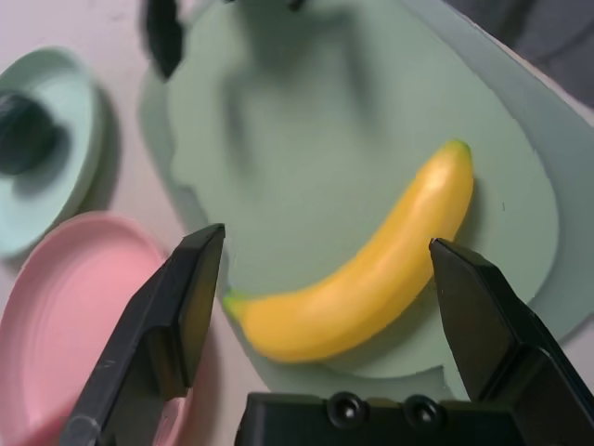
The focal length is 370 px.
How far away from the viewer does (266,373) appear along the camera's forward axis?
0.224m

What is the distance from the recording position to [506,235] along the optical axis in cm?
17.2

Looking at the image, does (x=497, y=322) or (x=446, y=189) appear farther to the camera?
(x=446, y=189)

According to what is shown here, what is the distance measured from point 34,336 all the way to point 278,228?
0.761 ft

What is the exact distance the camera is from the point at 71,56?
35.7 centimetres

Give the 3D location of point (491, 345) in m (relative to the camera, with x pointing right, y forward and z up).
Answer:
(0.046, 0.086, -0.028)

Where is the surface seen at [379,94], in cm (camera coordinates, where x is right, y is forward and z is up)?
(5.0, 22.0, 7.9)

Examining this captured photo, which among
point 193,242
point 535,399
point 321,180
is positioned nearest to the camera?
point 535,399

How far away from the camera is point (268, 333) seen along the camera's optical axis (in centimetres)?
18.7

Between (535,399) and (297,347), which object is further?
(297,347)

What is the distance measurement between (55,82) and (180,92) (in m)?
0.175

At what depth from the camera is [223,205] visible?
25.6 cm

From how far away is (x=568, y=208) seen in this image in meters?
0.163

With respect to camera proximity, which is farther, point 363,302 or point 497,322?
point 363,302

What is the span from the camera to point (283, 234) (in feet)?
0.756

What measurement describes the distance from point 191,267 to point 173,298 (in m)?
0.012

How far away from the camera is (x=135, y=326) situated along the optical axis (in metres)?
0.077

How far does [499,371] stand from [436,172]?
0.109 m

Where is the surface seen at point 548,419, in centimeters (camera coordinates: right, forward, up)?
(5.1, 7.3, -3.9)

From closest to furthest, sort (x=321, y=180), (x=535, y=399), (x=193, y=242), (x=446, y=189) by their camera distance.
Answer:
(x=535, y=399)
(x=193, y=242)
(x=446, y=189)
(x=321, y=180)

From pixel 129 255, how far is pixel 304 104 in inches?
6.66

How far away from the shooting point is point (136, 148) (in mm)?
307

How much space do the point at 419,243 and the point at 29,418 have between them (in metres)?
0.334
